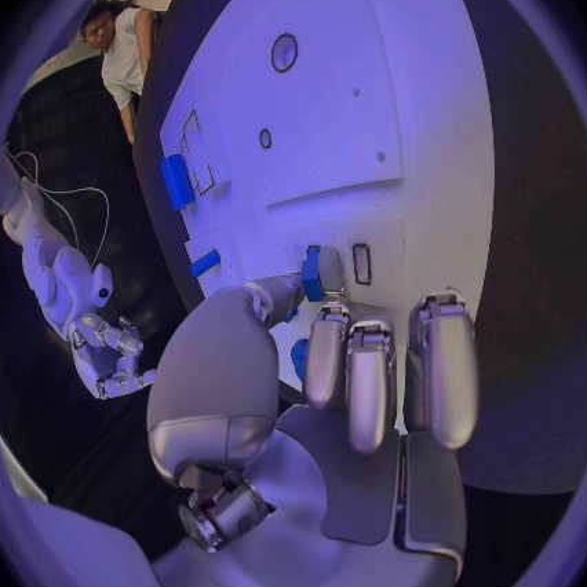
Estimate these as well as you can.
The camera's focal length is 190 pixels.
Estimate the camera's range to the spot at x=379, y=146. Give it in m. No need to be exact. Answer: 0.08
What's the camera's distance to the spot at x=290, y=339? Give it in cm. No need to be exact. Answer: 23
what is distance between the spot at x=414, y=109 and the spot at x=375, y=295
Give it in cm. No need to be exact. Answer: 9
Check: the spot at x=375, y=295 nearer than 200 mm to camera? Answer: yes
